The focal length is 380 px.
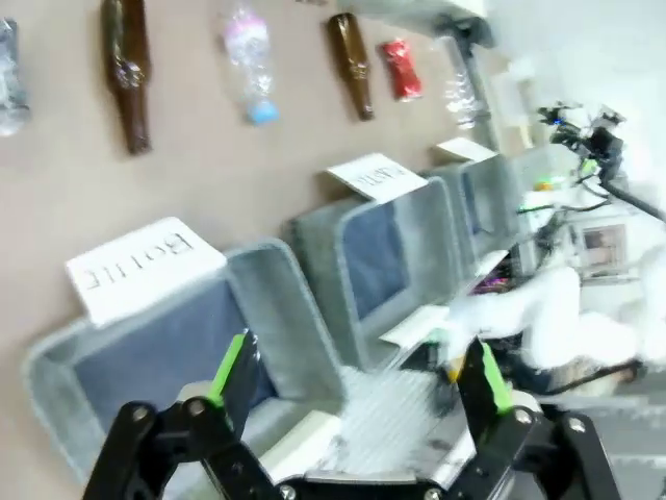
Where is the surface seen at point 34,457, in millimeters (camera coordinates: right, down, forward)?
(-283, 194, 251)

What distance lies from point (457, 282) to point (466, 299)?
0.30 metres

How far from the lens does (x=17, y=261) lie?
0.27 meters

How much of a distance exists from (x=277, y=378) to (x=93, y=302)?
0.25 metres

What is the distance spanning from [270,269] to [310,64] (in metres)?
0.36

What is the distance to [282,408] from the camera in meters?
0.43

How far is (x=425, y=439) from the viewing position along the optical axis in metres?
0.91

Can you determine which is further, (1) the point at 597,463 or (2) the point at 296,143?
(2) the point at 296,143

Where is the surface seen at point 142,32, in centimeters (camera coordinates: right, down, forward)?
(-20.9, -25.7, 34.2)

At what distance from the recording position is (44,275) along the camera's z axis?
0.936 feet

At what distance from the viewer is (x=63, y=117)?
0.30 meters

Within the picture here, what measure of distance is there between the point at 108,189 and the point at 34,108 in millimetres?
122

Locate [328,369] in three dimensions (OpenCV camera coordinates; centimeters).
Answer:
(0.3, 12.2, 40.5)

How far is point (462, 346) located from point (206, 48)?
82.5cm

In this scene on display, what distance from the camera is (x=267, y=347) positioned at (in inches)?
17.19

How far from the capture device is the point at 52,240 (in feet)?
0.96

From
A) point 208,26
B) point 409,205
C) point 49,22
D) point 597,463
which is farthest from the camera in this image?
point 409,205

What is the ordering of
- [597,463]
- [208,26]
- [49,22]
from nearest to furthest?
[597,463] → [49,22] → [208,26]

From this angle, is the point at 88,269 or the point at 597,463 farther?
the point at 88,269

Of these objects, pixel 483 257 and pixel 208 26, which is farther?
pixel 483 257

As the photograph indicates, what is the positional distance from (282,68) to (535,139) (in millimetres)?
1916

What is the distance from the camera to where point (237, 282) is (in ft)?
1.39

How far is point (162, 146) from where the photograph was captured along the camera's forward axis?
400 millimetres
